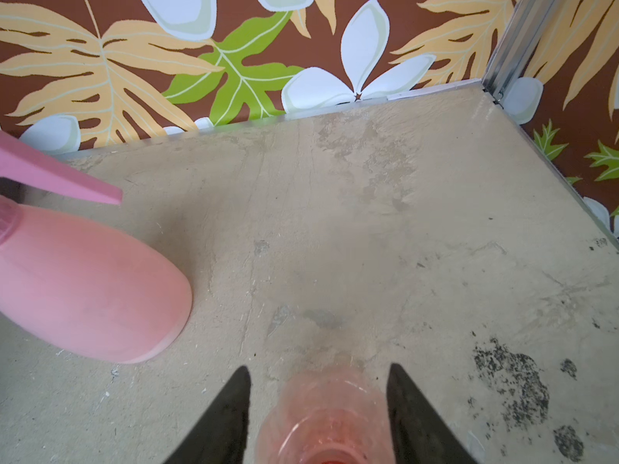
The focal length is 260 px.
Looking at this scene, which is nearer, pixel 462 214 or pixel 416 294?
pixel 416 294

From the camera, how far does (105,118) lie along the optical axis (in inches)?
14.28

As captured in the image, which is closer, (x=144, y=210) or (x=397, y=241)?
(x=397, y=241)

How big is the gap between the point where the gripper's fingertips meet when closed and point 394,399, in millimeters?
27

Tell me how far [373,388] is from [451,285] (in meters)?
0.11

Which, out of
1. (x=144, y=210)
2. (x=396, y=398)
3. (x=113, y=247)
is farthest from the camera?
(x=144, y=210)

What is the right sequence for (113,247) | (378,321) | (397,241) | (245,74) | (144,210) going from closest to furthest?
(113,247) < (378,321) < (397,241) < (144,210) < (245,74)

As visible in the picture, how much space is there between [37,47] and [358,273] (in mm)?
410

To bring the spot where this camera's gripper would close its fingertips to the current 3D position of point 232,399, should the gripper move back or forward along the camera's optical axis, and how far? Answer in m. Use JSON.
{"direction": "back", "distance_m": 0.018}

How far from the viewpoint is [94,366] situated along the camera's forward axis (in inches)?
8.85

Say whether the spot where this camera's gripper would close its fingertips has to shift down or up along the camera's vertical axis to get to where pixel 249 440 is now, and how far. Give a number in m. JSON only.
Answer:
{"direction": "down", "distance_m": 0.091}

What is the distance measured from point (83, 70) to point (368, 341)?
0.42 meters

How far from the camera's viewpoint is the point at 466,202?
0.28m

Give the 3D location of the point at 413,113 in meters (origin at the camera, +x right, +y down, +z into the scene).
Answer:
(0.145, -0.153, 0.356)

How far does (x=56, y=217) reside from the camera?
0.15 m

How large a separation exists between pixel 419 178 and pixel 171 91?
1.097 ft

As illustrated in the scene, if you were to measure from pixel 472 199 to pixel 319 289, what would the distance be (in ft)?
0.63

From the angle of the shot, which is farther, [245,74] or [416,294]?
[245,74]

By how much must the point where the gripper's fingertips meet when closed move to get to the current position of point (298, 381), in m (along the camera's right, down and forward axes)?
(-0.012, 0.060, 0.112)

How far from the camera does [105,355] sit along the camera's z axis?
0.637 ft

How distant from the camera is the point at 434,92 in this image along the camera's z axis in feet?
1.26

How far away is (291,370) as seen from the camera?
0.21 m

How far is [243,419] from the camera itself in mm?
88

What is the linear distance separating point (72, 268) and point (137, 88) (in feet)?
0.94

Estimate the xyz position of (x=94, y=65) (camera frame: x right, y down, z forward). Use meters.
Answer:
(-0.252, -0.182, 0.312)

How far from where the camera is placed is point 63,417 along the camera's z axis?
20.8 cm

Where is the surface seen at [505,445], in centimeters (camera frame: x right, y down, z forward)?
(13.8, 14.0, 17.9)
